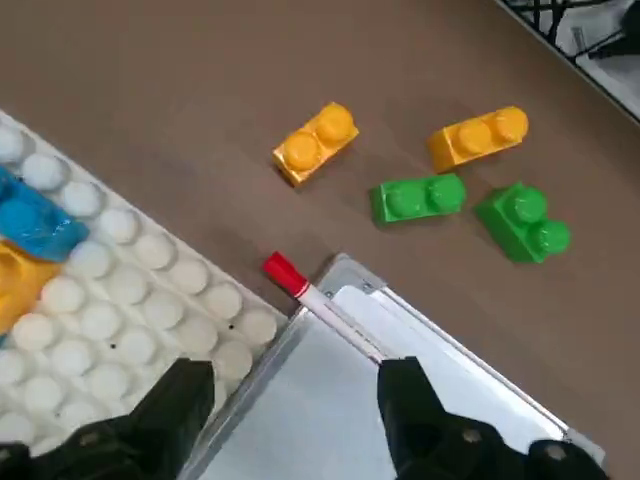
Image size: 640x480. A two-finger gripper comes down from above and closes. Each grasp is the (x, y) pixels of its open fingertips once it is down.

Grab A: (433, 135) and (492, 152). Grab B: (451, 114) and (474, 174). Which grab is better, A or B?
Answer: B

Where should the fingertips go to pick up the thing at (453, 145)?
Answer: [[463, 111], [483, 170]]

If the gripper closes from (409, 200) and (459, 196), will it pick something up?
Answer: No

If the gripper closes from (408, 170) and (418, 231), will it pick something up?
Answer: Yes

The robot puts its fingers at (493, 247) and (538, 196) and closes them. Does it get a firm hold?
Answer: Yes

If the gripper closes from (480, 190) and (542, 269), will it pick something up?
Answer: Yes

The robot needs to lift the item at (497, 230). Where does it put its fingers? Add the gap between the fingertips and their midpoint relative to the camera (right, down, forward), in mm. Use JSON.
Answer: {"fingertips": [[490, 179], [544, 268]], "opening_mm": 89, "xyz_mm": [165, -17, 325]}

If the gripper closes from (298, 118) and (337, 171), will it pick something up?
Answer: Yes

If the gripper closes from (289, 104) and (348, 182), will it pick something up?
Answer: Yes

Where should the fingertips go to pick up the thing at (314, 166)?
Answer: [[292, 121], [336, 172]]

